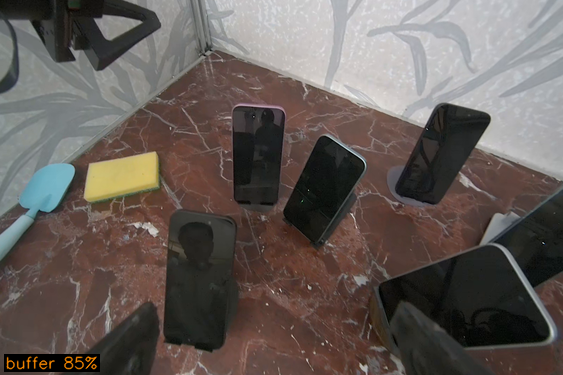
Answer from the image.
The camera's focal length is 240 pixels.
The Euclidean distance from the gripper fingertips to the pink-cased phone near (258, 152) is 0.257m.
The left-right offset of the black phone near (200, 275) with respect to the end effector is 0.075m left.
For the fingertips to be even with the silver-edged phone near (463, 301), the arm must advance 0.085m.
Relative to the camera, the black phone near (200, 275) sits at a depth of 0.253m.
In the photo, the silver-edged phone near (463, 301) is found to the right of the gripper.
